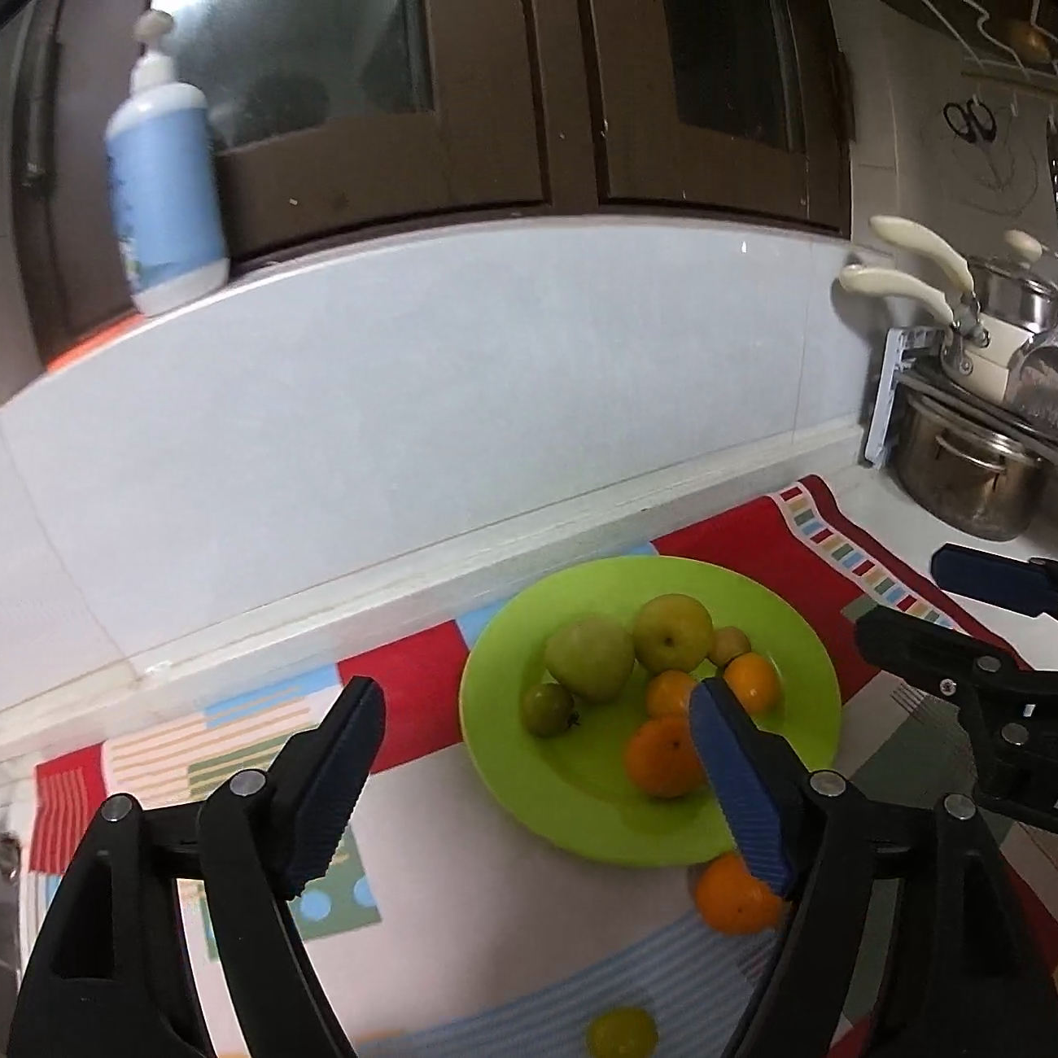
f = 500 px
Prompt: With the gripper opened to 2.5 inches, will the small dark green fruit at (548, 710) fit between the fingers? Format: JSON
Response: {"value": true}

